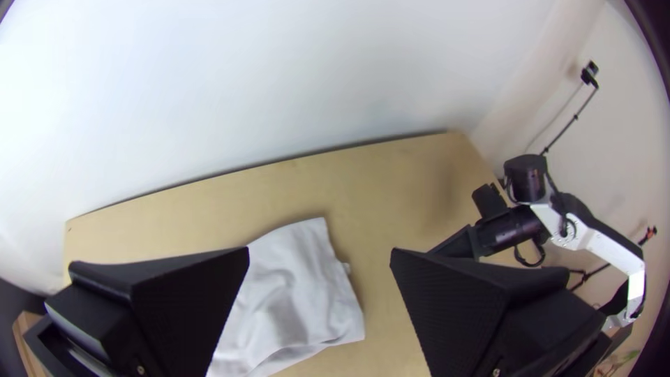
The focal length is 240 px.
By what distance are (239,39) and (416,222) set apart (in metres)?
0.479

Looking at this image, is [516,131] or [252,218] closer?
[252,218]

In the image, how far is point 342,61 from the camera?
14.87 inches

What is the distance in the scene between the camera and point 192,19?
21.4 cm

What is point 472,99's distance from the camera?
2.132 feet

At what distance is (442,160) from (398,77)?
0.920 feet

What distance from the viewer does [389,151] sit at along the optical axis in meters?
0.588

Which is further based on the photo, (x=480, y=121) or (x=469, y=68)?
(x=480, y=121)

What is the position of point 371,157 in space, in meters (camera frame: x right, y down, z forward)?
(0.124, -0.081, 0.566)

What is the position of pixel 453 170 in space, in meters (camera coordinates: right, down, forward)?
(0.372, -0.058, 0.599)

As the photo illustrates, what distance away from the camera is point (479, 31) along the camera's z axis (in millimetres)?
390

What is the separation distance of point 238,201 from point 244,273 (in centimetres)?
37.4

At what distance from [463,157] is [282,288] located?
625 millimetres

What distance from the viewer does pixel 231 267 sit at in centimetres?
8.5

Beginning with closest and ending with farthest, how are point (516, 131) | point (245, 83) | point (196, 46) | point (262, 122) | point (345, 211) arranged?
point (196, 46) → point (245, 83) → point (262, 122) → point (345, 211) → point (516, 131)

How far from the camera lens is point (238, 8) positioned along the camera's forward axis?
0.754ft

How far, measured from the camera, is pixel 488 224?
28.4 cm

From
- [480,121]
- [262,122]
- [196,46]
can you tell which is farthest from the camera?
[480,121]

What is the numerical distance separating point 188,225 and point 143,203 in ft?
0.414

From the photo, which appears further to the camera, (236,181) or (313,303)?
(236,181)

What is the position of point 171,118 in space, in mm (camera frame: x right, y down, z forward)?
(-243, -120, 328)

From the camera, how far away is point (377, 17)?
0.314m

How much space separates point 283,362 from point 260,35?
49.9 centimetres
